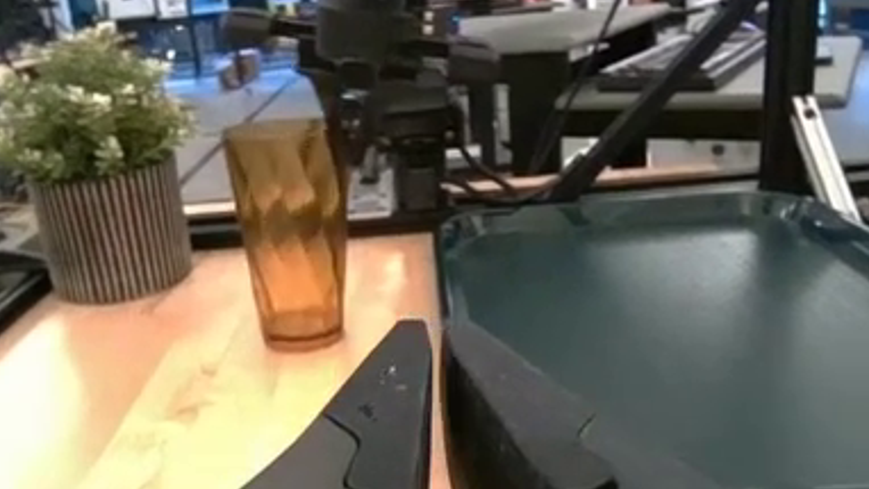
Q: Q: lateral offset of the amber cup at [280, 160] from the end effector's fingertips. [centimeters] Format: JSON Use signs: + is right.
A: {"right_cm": -7}
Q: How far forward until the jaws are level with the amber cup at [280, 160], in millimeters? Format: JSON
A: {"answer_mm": 366}
